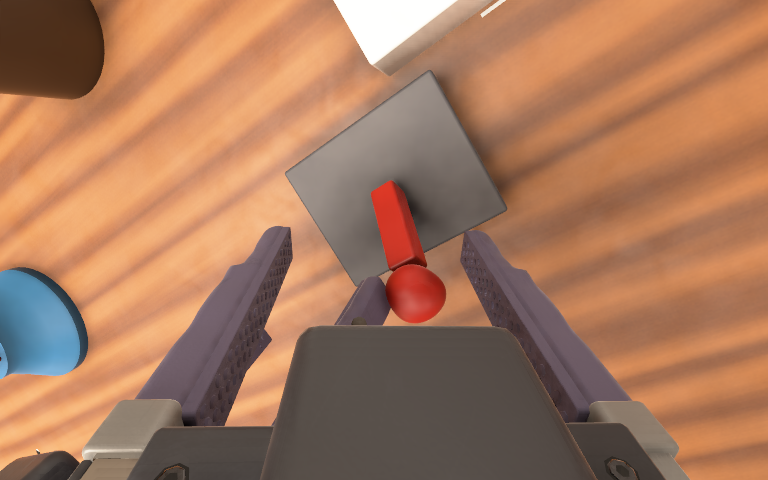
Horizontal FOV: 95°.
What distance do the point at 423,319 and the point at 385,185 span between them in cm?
8.0

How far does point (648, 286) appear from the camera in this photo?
21.8 centimetres

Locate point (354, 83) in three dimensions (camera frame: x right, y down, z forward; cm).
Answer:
(-1.9, -10.0, 22.6)

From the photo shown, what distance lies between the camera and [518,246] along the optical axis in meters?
0.230

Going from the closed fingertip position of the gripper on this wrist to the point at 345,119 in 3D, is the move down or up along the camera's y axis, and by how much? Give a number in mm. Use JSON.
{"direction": "up", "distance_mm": 82}

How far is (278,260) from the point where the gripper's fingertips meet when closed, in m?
0.050

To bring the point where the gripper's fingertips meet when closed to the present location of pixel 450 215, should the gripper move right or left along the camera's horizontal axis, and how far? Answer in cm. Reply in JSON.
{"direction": "right", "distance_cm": 4.2}

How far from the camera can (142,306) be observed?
32.6 centimetres

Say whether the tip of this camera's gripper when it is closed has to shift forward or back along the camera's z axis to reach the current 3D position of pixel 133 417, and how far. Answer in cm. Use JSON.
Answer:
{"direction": "back", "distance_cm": 10.1}

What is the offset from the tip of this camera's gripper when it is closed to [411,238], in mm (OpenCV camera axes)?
(17, -3, 11)

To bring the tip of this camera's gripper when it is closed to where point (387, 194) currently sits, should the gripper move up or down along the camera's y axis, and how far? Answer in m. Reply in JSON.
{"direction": "up", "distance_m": 0.028}

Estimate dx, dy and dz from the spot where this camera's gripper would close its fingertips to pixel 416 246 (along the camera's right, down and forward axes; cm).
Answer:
(1.9, 0.1, 1.2)

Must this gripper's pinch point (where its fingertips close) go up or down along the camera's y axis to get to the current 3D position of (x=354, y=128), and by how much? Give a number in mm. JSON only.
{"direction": "up", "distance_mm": 68}

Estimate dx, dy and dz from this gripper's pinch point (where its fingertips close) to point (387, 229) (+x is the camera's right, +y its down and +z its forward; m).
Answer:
(0.005, -0.008, 0.019)

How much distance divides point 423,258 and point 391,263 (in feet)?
0.057

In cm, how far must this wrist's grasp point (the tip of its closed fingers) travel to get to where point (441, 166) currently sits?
6.7

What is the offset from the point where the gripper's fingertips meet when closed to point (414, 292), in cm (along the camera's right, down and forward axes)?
(1.7, 2.2, -0.9)

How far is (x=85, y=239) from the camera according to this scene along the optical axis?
12.58 inches

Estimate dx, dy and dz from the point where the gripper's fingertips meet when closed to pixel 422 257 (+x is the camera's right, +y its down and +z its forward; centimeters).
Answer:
(2.2, 0.7, 1.1)
